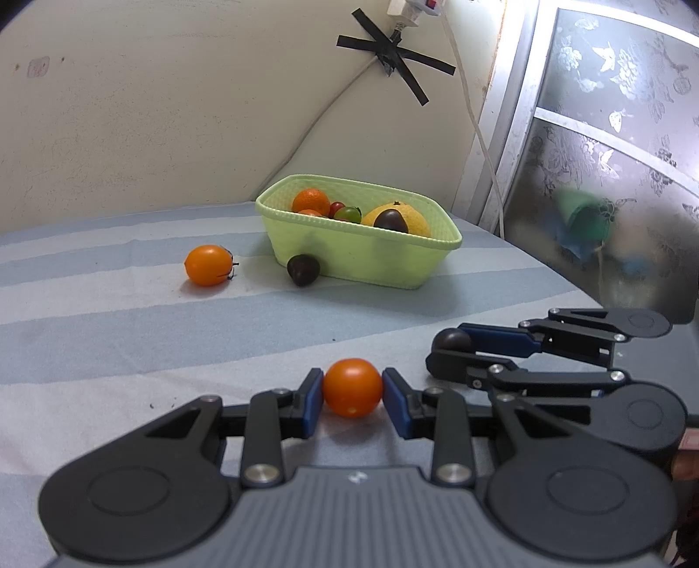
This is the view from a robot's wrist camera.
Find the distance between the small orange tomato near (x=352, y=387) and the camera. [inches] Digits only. 6
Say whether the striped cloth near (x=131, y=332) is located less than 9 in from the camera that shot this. Yep.
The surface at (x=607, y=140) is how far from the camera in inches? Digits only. 15
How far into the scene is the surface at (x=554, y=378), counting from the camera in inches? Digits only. 5
